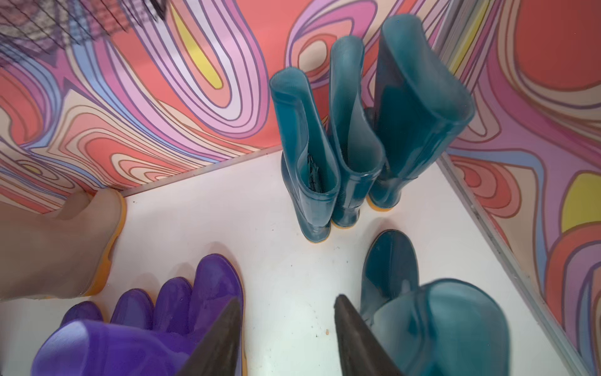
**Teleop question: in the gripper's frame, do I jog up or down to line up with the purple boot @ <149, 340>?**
Down

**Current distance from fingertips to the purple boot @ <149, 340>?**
20.6 centimeters

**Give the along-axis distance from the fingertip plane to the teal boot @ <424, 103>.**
15.8 centimeters

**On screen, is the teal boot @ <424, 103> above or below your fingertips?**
Above

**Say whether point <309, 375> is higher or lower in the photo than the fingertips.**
Lower

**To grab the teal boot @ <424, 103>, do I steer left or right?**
Right

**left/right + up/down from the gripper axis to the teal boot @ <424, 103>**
13.1 centimeters right and 6.5 centimeters up

